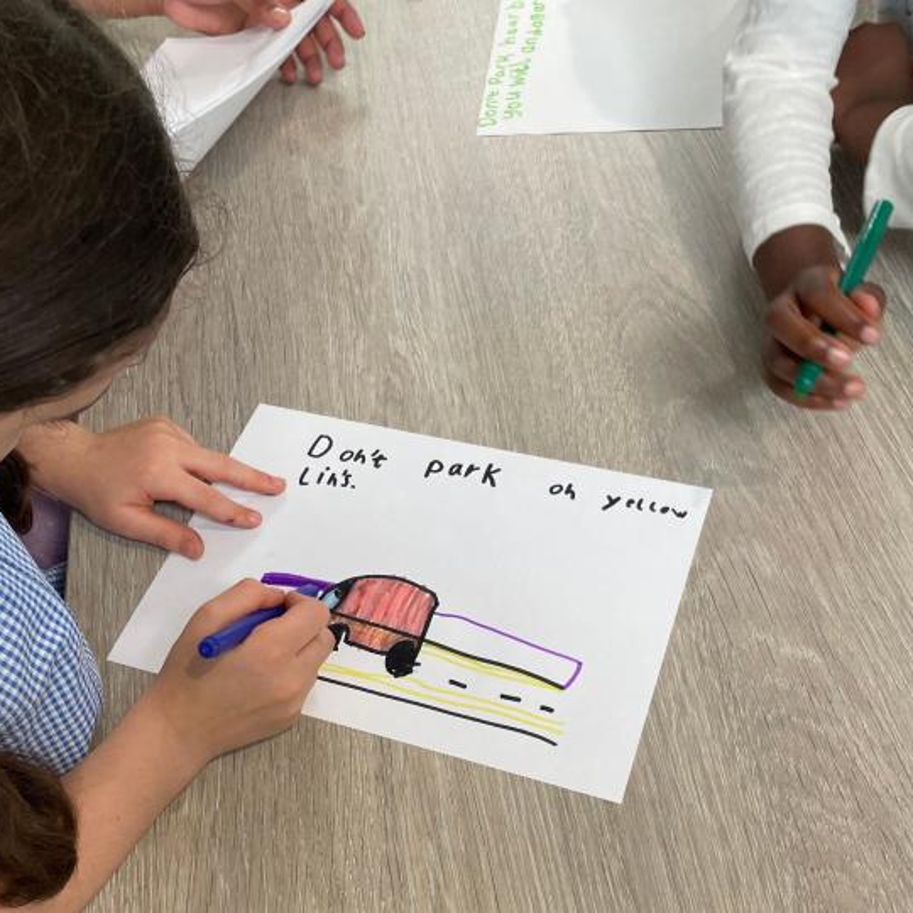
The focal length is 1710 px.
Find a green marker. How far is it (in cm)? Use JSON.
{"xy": [849, 284], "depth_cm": 103.4}
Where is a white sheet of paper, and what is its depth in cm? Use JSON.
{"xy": [492, 579], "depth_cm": 97.8}
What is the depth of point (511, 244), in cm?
116.6
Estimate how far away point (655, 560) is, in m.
0.974
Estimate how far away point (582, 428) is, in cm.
104.8
